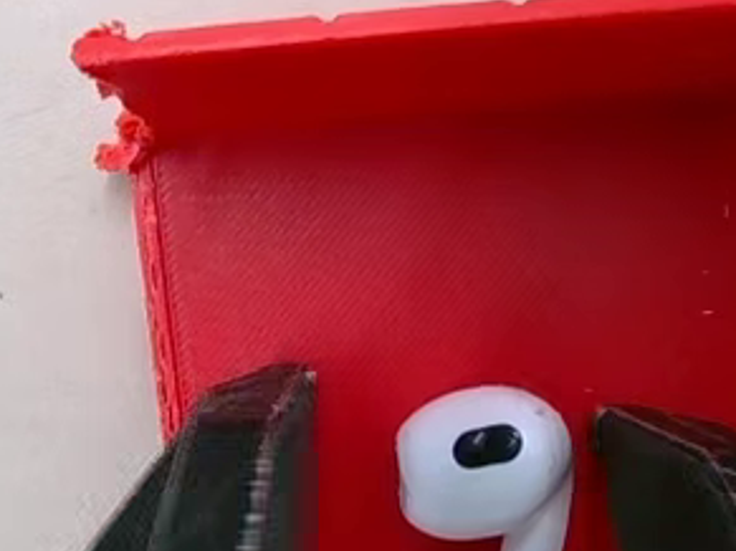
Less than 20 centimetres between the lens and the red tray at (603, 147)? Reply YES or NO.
YES

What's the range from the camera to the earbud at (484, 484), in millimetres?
91 millimetres

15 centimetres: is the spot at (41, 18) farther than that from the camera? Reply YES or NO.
NO

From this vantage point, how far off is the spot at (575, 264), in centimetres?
10.5 centimetres

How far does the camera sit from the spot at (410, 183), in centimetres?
10.6 centimetres

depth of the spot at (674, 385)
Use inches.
4.1 inches

